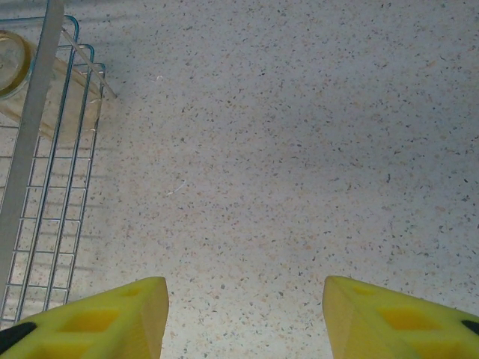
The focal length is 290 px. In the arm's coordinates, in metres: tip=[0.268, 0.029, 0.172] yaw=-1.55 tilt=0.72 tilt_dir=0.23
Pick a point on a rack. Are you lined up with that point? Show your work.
Rack: pixel (46, 232)
Going straight down, the gripper lands at: (278, 268)
Error right in the picture ≈ -0.236 m
Error up in the picture ≈ 0.034 m
Picture right, in the arm's axes = (cos(yaw), sin(yaw)) = (cos(-1.55), sin(-1.55)) = (0.021, -1.000)
Picture up, in the arm's axes = (-sin(yaw), cos(yaw)) = (1.000, 0.021)
Move = error right * picture right + error up * picture up = -0.236 * (0.021, -1.000) + 0.034 * (1.000, 0.021) = (0.029, 0.237) m
Goal = tip + move = (0.268, 0.029) + (0.029, 0.237) = (0.297, 0.266) m
Length of the move = sqrt(0.029^2 + 0.237^2) = 0.239 m
Lined up (within 0.02 m)? 0.239 >= 0.02, so no
